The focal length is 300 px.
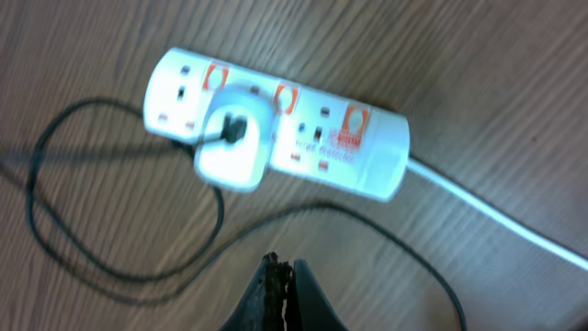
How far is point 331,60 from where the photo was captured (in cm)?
24.0

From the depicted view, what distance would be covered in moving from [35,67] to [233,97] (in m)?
0.207

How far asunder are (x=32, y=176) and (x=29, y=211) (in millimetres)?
39

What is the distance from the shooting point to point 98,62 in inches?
10.24

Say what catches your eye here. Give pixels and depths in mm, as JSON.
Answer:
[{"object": "socket", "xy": [368, 146], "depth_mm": 229}]

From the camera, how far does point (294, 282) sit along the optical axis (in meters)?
0.076

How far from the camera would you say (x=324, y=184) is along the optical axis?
26.7cm

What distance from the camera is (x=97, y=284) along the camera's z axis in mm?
320

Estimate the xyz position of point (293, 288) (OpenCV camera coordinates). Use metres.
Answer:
(0.001, 0.031, 0.073)

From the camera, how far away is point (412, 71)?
23.7 centimetres

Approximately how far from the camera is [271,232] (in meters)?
0.285

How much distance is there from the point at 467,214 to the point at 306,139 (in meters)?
0.160

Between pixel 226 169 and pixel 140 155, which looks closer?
pixel 226 169

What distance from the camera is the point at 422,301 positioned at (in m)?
0.287

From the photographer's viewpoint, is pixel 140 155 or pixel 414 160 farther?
pixel 140 155

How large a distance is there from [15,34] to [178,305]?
29.8cm

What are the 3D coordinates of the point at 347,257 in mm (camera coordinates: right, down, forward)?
(54, 89, 284)

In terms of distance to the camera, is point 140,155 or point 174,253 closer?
point 140,155
